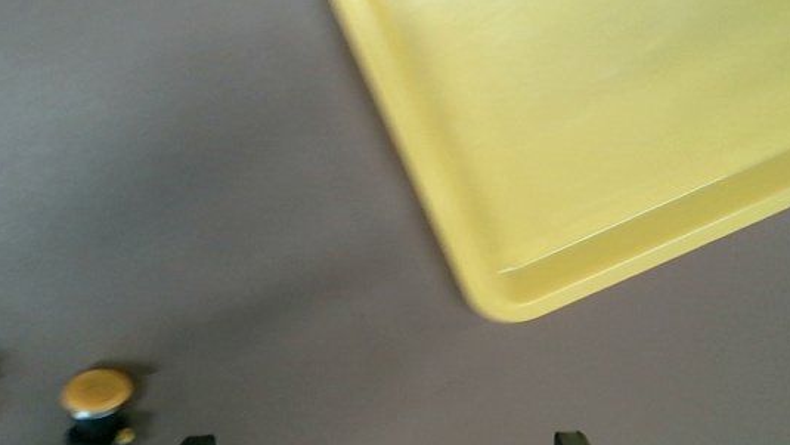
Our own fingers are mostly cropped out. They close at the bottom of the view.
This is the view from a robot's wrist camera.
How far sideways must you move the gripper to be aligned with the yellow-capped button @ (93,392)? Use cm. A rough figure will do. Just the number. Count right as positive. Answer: -20
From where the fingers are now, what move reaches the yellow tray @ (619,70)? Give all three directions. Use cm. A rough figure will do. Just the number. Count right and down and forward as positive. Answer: (+13, -14, +20)
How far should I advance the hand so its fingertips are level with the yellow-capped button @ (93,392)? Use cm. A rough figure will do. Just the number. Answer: 20
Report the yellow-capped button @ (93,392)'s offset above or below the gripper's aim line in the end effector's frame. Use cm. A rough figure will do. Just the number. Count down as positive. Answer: +7
